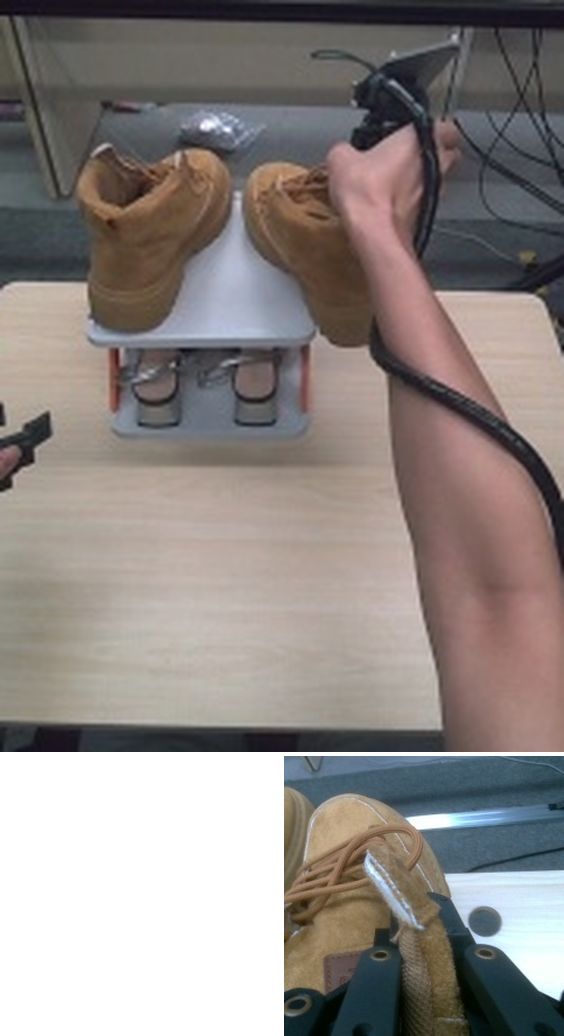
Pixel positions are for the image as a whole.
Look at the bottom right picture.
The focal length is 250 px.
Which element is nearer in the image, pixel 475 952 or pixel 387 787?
pixel 475 952

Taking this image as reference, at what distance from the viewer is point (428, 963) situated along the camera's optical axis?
0.08 m

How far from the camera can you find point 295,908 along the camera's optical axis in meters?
0.15

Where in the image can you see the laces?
(341,873)

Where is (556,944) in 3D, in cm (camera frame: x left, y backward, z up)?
(-18.6, -38.2, -6.9)

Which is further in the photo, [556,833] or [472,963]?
[556,833]

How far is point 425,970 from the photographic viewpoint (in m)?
0.08

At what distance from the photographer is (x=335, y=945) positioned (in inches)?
4.83

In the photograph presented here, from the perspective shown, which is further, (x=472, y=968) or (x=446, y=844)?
(x=446, y=844)

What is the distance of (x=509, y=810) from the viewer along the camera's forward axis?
1314mm

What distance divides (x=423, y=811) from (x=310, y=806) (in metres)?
1.14

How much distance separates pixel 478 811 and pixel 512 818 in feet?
0.54

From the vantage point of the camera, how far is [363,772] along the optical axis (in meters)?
1.53

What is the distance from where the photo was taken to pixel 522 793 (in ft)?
4.44

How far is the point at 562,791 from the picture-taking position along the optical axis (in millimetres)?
1342

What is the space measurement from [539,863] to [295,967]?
121.6cm

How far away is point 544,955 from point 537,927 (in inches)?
1.62

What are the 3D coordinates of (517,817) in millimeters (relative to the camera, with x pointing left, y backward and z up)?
(-453, -1292, 385)
